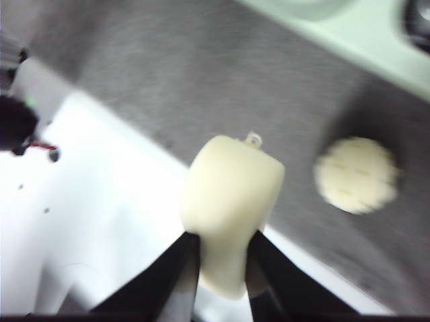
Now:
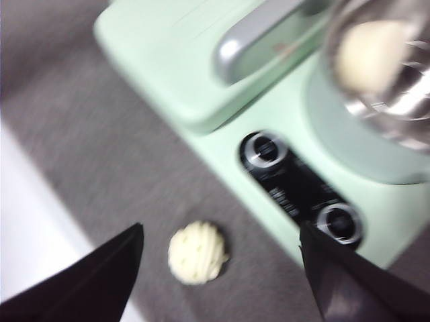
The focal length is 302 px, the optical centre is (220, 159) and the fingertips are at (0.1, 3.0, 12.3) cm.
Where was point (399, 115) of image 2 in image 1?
out of view
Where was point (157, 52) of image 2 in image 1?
out of view
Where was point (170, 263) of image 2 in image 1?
[326, 194]
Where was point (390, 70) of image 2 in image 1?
out of view
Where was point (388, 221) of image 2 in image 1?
out of view
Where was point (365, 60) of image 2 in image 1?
out of view
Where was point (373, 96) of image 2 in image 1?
out of view
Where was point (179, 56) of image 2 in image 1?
out of view
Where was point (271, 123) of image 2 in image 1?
out of view
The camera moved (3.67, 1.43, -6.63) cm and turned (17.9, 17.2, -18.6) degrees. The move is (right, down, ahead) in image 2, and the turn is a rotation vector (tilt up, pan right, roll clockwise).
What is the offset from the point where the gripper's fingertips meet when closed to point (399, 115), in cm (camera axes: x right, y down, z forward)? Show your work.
Same point in image 1: out of view, so can't triangulate
Depth ≈ 24.5 cm
Right of the camera = (x - centre x) × depth / focal length = (399 - 220) × 24.5 / 302 = 14.5 cm
Down from the camera = (y - centre y) × depth / focal length = (115 - 159) × 24.5 / 302 = -3.6 cm
From the fingertips = (right, down, depth) - fingertips = (14.5, -3.6, 24.5) - (0.1, 3.0, 12.3) = (14.4, -6.6, 12.2) cm
Would closing now pinch that exact spot? no
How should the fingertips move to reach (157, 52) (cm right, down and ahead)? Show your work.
Same point in image 1: out of view, so can't triangulate
Depth ≈ 28.0 cm
Right of the camera = (x - centre x) × depth / focal length = (157 - 220) × 28.0 / 302 = -5.8 cm
Down from the camera = (y - centre y) × depth / focal length = (52 - 159) × 28.0 / 302 = -9.9 cm
From the fingertips = (right, down, depth) - fingertips = (-5.8, -9.9, 28.0) - (0.1, 3.0, 12.3) = (-5.9, -12.9, 15.7) cm
Would closing now pinch that exact spot? no
